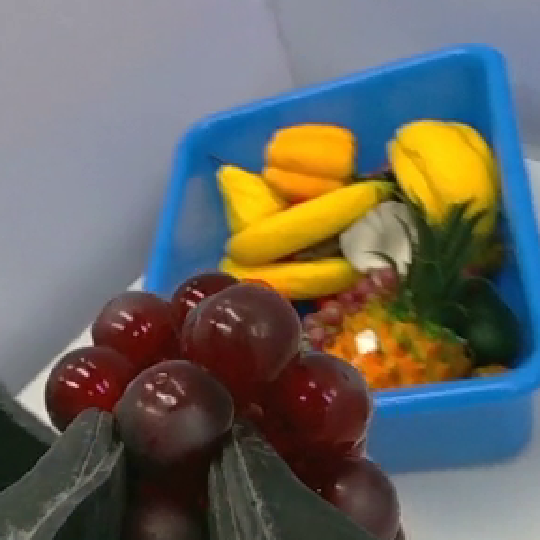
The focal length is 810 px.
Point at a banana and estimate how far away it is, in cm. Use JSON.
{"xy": [321, 216], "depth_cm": 68.9}
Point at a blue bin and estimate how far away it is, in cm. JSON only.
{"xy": [458, 422], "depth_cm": 52.6}
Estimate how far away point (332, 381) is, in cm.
14.1
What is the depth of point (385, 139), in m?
0.77
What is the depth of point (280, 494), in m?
0.10
